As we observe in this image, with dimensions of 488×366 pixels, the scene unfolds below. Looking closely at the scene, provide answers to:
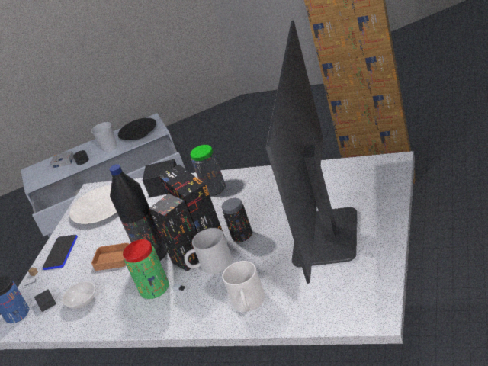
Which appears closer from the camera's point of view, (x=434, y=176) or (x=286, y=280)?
(x=286, y=280)

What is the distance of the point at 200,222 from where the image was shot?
6.640 feet

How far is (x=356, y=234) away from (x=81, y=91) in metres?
2.684

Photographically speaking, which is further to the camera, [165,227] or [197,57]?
[197,57]

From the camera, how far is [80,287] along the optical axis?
82.03 inches

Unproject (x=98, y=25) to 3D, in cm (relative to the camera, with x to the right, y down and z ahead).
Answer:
(-80.4, -87.2, 411.7)

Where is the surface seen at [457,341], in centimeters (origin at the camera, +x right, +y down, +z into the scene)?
(75.1, 56.0, 262.1)

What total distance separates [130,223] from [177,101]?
2.534 m

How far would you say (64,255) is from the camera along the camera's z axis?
224.8cm

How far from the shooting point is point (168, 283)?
2008mm

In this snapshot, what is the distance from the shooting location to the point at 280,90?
1.675m

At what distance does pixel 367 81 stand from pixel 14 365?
6.282ft

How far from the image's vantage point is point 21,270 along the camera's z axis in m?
3.704

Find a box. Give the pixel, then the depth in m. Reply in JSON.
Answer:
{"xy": [175, 229], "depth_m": 1.971}

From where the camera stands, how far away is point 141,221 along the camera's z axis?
2.032m

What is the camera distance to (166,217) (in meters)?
1.939

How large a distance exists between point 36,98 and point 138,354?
5.980ft

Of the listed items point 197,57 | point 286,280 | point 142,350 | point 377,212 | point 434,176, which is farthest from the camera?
point 197,57

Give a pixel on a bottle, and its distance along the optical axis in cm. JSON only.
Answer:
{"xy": [134, 210], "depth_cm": 200.9}
